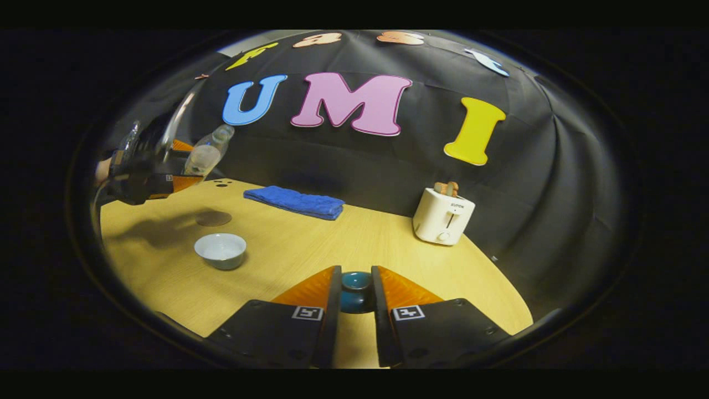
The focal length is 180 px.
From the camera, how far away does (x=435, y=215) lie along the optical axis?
427 millimetres

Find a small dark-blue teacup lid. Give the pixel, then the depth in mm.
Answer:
(355,288), 118 mm

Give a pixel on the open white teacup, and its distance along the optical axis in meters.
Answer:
[221, 250], 0.218 meters

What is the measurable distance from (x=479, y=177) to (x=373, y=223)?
1.416ft

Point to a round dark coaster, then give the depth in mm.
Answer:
(213, 218), 348 mm

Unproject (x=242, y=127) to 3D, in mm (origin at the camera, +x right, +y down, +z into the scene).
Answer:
(-515, -394, 617)

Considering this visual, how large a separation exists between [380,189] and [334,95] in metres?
0.43

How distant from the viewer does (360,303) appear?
0.11 metres

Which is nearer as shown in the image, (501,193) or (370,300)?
(370,300)

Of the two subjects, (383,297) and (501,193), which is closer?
(383,297)

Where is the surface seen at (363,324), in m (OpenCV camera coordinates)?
(0.009, 0.162, 0.165)

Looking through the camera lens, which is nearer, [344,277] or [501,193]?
[344,277]

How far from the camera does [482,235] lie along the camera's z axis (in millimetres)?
586

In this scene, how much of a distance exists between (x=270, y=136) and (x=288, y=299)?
2.400 ft

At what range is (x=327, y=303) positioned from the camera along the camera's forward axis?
0.08m

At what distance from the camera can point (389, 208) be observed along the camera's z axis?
0.66 meters

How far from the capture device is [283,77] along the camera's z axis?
512 millimetres

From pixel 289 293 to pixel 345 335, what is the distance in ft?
0.38

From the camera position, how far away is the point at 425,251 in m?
0.40

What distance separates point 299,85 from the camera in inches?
20.59
